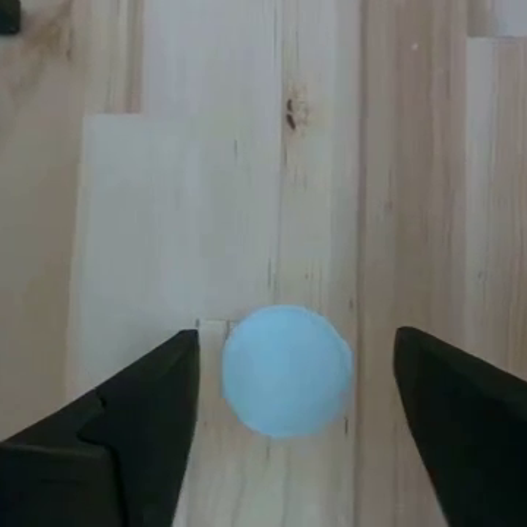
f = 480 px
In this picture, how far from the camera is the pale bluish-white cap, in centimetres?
9.4
